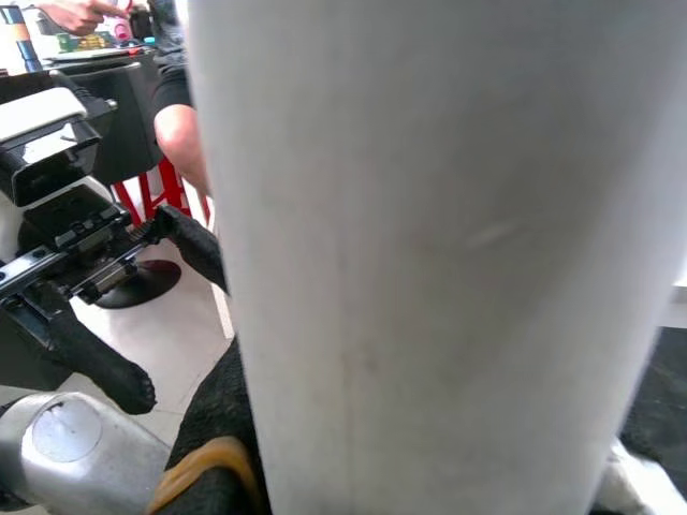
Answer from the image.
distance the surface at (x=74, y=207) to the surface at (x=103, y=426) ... 24.2 cm
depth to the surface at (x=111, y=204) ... 21.3 cm
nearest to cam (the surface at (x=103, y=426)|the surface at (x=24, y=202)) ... the surface at (x=24, y=202)
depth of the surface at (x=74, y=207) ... 20.2 cm
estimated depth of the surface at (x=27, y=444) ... 33.5 cm
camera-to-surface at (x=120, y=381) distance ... 17.2 cm
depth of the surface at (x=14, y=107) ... 16.1 cm
